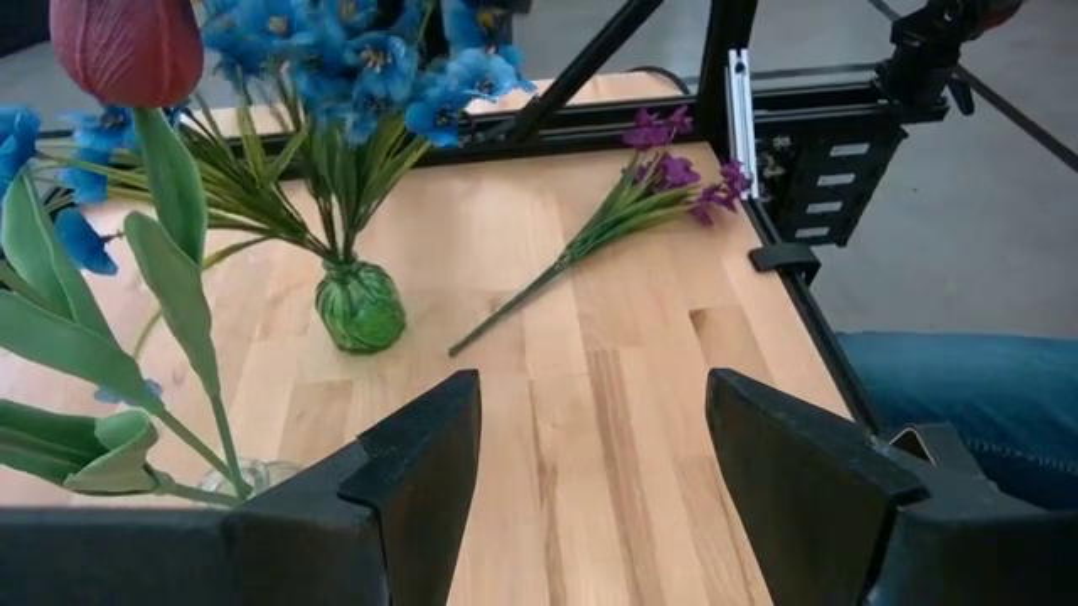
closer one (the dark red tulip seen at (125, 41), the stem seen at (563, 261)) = the dark red tulip
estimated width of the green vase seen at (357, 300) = 64 millimeters
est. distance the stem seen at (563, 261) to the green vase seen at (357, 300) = 185 millimeters
